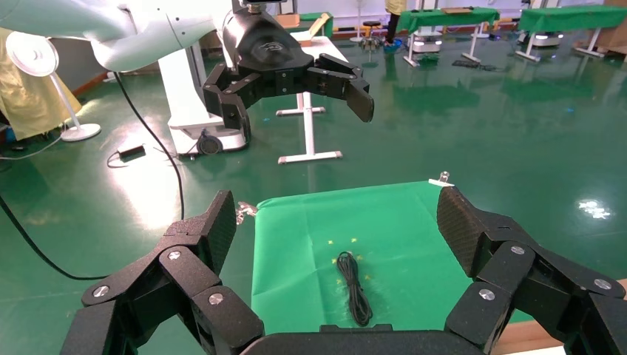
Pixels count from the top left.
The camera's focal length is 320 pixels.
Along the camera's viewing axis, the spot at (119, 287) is 9 cm out.
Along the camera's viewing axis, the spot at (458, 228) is 13 cm out.
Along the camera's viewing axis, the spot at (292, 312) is 63 cm out.
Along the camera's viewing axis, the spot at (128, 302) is 9 cm out.
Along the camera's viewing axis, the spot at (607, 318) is 8 cm out.
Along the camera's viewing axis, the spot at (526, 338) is 57 cm out.
